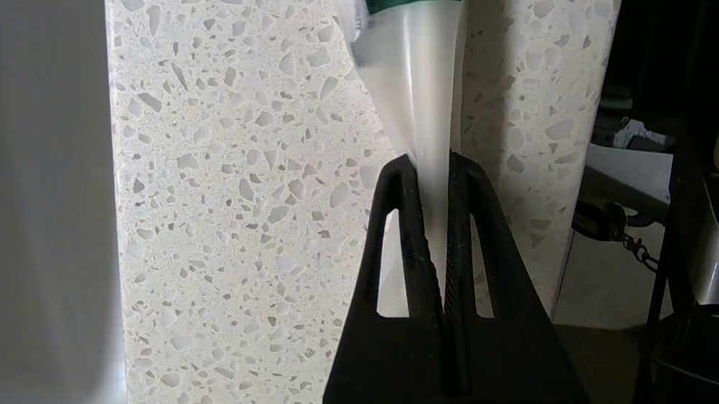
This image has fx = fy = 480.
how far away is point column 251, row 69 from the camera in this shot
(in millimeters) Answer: 123 millimeters
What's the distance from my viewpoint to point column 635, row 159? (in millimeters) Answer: 639 millimeters
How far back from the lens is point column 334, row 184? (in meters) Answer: 0.127 meters
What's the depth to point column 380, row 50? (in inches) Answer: 4.2 inches
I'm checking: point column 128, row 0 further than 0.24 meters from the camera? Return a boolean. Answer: false
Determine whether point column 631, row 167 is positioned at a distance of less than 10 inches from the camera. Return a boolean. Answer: false
